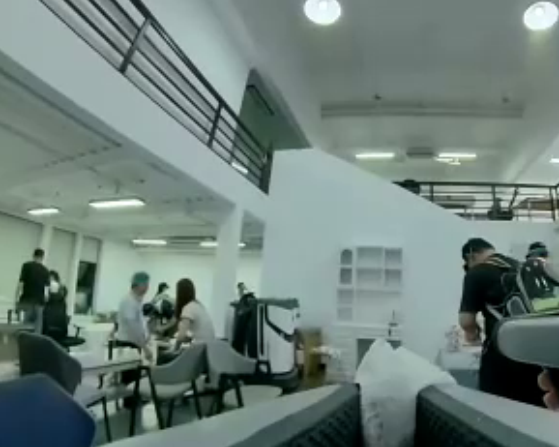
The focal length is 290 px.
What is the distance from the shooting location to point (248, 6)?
15.692ft

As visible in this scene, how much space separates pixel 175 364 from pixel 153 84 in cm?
292.8

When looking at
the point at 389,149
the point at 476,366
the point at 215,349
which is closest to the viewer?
the point at 476,366

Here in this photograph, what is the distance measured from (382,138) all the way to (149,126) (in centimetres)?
775.7

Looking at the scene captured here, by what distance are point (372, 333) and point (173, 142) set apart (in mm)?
3800

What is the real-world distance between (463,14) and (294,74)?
3983 mm

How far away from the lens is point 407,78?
6.45 meters

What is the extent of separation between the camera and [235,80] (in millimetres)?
5324

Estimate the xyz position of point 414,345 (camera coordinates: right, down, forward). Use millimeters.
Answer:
(2081, 2002, 4109)

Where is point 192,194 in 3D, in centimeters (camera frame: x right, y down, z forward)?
(-156.7, -51.8, 549.2)

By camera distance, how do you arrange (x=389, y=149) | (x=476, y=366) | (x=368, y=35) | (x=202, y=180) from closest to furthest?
(x=476, y=366) < (x=202, y=180) < (x=368, y=35) < (x=389, y=149)

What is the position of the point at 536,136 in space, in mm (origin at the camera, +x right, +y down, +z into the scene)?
(7353, -2844, 6272)

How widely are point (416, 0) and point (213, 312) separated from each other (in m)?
6.56

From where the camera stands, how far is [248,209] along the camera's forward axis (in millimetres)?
5255

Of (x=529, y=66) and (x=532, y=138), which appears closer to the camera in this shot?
(x=529, y=66)

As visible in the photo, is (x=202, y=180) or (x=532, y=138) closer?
(x=202, y=180)

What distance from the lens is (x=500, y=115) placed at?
6512mm

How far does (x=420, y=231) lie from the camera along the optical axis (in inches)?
182.79

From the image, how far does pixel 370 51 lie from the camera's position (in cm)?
596.3

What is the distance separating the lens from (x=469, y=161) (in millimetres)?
8994

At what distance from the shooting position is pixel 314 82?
743.7cm

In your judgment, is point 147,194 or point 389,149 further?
point 389,149

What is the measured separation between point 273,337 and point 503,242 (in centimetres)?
524.0
